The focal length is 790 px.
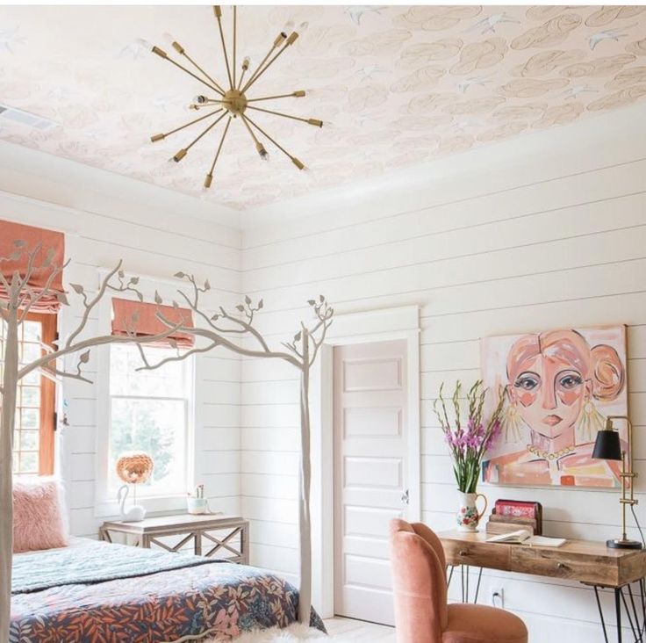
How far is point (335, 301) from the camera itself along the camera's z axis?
5.79 meters

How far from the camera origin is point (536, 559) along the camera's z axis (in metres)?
4.06

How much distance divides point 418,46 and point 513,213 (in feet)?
5.30

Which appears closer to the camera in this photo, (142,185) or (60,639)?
(60,639)

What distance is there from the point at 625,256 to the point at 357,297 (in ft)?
6.31

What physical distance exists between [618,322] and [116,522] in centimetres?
339

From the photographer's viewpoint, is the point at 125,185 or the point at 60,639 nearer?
the point at 60,639

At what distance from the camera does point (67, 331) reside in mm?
5090

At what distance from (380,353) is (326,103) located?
1993 millimetres

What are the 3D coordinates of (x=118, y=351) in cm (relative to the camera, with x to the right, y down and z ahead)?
(-144, 21, 554)

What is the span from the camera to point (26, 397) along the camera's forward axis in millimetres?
4969

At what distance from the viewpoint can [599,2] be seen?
3184 mm

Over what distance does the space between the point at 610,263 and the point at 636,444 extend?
40.2 inches

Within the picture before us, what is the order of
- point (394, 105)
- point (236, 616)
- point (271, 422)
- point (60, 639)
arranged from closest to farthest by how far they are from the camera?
1. point (60, 639)
2. point (236, 616)
3. point (394, 105)
4. point (271, 422)

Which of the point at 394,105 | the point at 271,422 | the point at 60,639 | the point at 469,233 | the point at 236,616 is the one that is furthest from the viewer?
the point at 271,422

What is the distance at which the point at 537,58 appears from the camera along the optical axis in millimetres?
3727

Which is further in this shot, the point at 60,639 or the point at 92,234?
the point at 92,234

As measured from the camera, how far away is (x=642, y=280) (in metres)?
4.32

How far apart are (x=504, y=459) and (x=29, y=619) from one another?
9.46ft

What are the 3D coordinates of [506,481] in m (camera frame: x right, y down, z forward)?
(1.09, 0.95, 4.68)

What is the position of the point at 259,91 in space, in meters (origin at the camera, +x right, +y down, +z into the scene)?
(-0.33, -1.19, 4.06)

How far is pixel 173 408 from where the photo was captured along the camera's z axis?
19.3 ft

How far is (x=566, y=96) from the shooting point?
418cm
